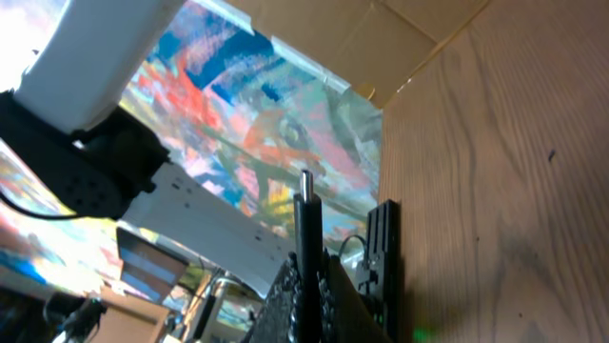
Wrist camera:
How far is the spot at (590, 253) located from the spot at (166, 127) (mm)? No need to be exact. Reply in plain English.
The real-world distance between the spot at (590, 253) and the spot at (166, 127) is approximately 1145 mm.
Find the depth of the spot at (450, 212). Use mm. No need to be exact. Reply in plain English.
The spot at (450, 212) lies at roughly 426 mm from the camera.
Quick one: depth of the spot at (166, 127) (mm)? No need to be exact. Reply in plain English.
Looking through the camera, the spot at (166, 127) is about 1111 mm away.
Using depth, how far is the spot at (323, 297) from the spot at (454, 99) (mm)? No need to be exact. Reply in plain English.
As the crow flies, the spot at (323, 297) to the spot at (454, 99) is 568 mm.
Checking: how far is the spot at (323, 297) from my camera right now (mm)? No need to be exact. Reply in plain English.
In this image, the depth of the spot at (323, 297) is roughly 72 mm.
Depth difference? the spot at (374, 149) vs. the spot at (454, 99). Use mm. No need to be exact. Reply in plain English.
In this image, the spot at (374, 149) is behind the spot at (454, 99) by roughly 419 mm.
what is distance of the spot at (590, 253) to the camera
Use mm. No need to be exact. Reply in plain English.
In camera coordinates, the spot at (590, 253) has a depth of 259 mm.
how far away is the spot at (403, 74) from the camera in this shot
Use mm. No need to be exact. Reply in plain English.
Along the camera's viewing axis, the spot at (403, 74) is 750 mm out.
